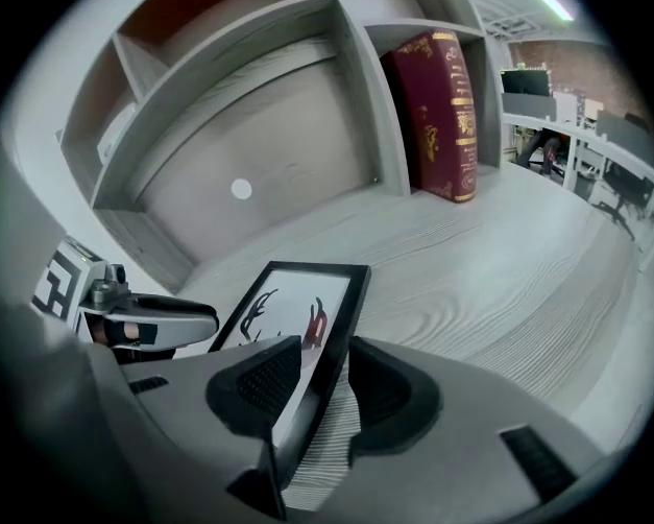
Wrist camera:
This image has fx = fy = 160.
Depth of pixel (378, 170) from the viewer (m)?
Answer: In camera coordinates, pixel (378, 170) has a depth of 0.306 m.
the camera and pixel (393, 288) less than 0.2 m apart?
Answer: yes
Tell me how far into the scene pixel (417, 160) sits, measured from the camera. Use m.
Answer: The camera sees pixel (417, 160) at a depth of 0.210 m.
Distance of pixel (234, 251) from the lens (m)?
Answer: Seen from the camera, pixel (234, 251) lies at a depth of 0.364 m.
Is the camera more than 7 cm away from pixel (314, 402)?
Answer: yes
